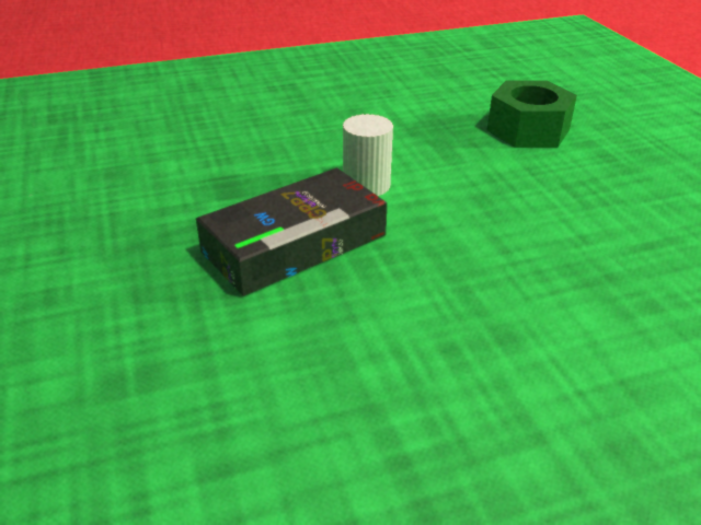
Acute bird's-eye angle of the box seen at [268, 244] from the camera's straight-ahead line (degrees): 53
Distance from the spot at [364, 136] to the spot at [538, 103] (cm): 12
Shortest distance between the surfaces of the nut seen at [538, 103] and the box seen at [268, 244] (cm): 10
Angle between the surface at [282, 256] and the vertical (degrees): 0
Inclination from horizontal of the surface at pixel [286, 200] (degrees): 0
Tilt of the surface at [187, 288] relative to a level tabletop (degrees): 0
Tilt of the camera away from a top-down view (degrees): 53
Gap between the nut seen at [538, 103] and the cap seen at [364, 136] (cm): 7
